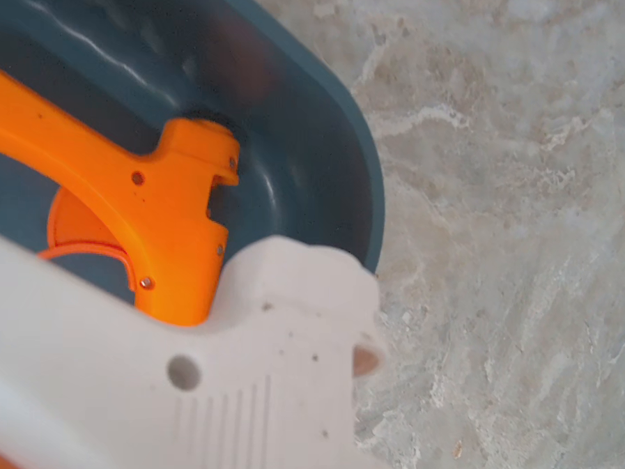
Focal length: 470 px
(1) Give me the depth of point (16, 196).
(a) 175mm
(b) 88mm
(c) 351mm
Solution: (a) 175mm
(2) Give me the depth of point (550, 442).
(a) 515mm
(b) 319mm
(c) 198mm
Solution: (b) 319mm
(3) Give me the depth of point (347, 414).
(a) 104mm
(b) 68mm
Solution: (b) 68mm
